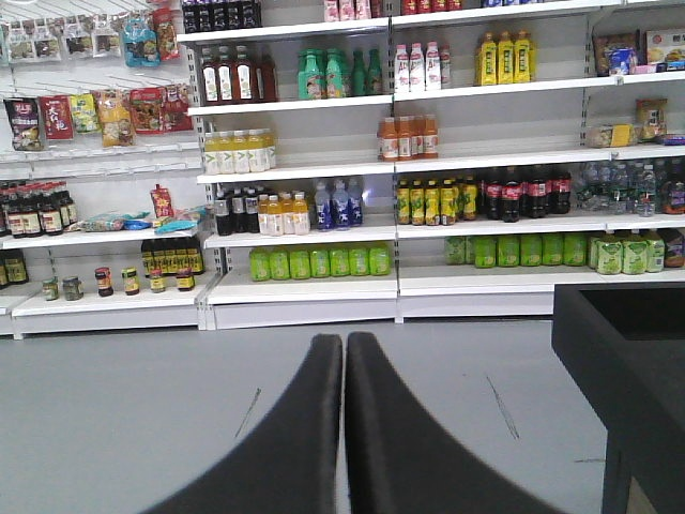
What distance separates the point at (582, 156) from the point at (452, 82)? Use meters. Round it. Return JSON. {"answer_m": 0.6}
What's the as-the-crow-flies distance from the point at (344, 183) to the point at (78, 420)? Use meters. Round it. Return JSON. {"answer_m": 1.4}
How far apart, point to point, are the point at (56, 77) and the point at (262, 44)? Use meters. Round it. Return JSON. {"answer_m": 1.0}
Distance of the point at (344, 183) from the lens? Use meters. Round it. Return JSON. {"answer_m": 2.4}
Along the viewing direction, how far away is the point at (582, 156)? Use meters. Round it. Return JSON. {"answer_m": 2.2}
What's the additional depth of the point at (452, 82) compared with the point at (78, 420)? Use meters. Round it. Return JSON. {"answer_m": 0.6}
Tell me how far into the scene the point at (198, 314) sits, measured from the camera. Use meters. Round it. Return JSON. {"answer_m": 2.4}
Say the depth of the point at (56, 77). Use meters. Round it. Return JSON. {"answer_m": 2.6}
